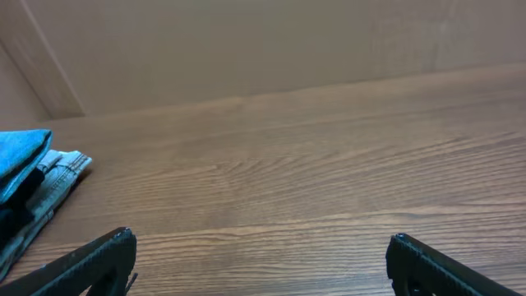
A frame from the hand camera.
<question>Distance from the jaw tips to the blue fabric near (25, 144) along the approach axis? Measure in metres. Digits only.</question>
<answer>0.206</answer>
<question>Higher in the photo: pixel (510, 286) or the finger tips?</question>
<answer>the finger tips</answer>
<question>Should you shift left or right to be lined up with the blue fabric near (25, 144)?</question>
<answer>left</answer>
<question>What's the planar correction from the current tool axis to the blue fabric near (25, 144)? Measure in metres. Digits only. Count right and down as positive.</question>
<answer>[-0.278, 0.058]</answer>
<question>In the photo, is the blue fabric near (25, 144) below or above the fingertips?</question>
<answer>above</answer>
